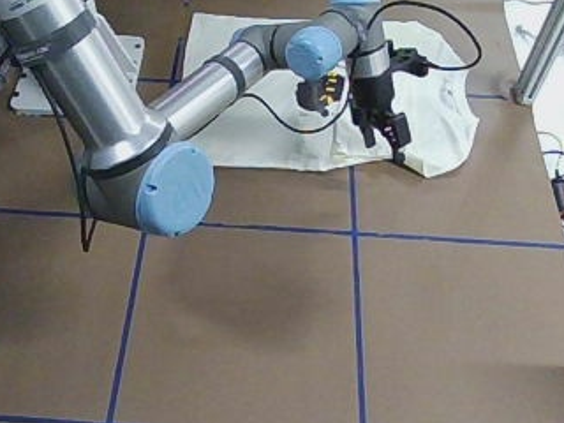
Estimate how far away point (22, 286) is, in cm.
116.6
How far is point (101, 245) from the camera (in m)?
1.219
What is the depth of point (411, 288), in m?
1.168
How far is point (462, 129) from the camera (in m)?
1.391
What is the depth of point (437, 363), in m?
1.087
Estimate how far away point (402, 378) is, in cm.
106.5
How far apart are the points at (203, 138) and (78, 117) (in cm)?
66.4
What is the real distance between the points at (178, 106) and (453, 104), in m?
0.746
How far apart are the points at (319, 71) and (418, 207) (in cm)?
41.4
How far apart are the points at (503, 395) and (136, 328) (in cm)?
61.4
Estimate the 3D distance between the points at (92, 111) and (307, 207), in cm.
63.8
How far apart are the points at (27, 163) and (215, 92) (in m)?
0.525
